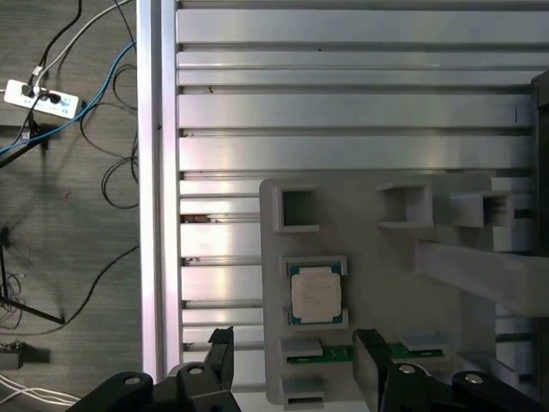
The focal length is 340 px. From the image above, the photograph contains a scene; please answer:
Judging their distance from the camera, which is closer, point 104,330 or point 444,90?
point 444,90

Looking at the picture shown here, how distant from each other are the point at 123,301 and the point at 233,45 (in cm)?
106.1

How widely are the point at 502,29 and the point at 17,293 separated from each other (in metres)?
1.425

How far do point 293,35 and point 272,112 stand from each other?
75 mm

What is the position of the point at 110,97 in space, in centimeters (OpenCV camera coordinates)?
(-55.3, -38.0, 113.4)

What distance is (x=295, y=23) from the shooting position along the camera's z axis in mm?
315

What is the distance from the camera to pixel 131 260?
3.752ft

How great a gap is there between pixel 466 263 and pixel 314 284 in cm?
11.9

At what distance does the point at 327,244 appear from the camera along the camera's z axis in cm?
31.0

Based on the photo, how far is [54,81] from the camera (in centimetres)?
112.7

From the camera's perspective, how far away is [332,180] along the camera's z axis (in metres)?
0.311

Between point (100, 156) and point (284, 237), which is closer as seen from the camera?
point (284, 237)

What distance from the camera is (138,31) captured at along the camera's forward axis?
31.0 centimetres

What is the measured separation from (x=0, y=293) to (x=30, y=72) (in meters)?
0.731

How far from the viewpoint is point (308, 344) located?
0.983ft

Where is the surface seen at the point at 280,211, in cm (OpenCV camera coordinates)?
(0.5, 0.1, 27.2)

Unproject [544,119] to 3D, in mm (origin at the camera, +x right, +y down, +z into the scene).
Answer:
(245, -82, 304)

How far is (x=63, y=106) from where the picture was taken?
1102 mm

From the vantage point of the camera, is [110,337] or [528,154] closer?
[528,154]

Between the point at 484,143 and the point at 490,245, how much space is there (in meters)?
0.096

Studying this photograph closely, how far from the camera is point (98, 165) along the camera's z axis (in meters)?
1.135
